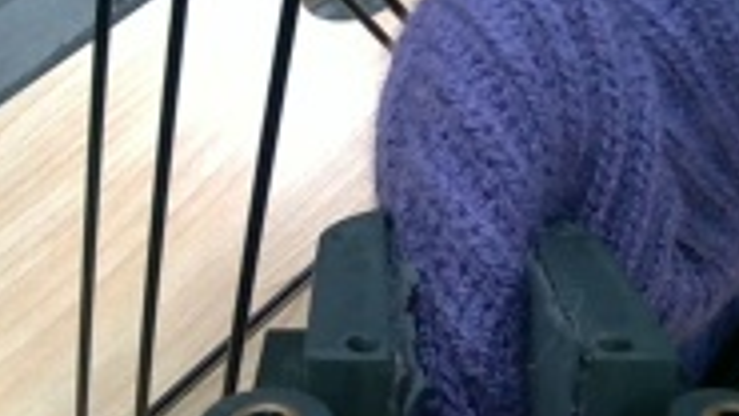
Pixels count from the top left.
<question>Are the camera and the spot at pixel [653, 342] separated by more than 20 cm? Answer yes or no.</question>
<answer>No.</answer>
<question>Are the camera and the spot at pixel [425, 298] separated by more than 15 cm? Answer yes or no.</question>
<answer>No.</answer>
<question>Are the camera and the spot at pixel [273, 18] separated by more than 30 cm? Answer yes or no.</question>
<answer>Yes.</answer>
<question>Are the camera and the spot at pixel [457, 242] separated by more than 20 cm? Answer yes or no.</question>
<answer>No.</answer>
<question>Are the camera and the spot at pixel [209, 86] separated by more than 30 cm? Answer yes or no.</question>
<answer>Yes.</answer>
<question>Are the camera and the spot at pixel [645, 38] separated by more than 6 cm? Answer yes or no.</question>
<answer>Yes.</answer>
